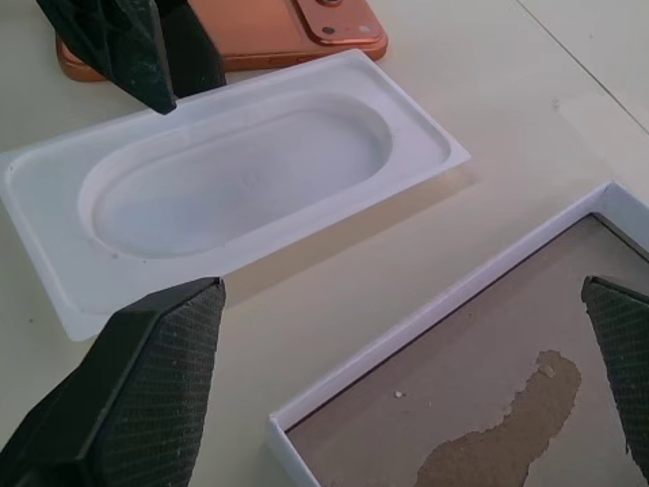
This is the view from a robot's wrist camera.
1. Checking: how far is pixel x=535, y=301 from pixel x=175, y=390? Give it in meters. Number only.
0.174
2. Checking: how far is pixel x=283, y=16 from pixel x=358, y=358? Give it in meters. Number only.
0.198
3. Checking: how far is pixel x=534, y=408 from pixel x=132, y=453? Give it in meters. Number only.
0.160
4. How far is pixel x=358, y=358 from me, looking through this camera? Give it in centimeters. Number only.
18.2
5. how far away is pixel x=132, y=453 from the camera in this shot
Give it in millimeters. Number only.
64
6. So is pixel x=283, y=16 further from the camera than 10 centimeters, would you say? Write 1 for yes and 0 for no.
1
